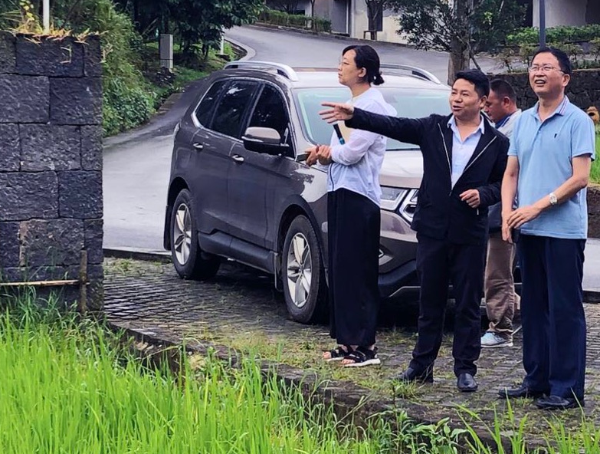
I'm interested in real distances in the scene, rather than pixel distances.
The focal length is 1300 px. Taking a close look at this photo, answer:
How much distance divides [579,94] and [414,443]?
1345 inches

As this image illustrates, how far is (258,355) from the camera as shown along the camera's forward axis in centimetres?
848

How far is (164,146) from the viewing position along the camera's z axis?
31.4 m

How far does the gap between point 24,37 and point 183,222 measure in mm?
3651

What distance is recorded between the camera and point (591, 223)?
712 inches

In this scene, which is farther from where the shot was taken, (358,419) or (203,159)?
(203,159)

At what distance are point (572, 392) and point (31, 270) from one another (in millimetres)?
4078

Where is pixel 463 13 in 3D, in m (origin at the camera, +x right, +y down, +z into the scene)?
(5.78, -7.52, 45.64)

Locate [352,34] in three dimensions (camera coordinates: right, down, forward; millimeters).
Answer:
(2746, -10014, 67430)

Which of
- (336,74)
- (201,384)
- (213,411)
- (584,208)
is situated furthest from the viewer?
(336,74)

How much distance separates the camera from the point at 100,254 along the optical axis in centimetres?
969

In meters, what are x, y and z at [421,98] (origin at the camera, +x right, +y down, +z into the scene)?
(1.01, -1.06, 10.76)

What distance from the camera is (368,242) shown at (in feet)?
27.5

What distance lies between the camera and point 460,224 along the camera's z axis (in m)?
7.62

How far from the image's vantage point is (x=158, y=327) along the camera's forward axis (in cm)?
966

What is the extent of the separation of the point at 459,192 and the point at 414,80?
3.70 m

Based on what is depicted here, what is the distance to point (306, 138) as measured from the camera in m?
10.1

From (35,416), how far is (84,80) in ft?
15.2

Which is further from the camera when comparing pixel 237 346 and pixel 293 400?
pixel 237 346

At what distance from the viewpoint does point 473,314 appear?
770 cm

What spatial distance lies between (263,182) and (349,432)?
13.9 ft

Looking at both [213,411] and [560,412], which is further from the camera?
[560,412]

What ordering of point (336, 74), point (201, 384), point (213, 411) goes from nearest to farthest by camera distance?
point (213, 411)
point (201, 384)
point (336, 74)
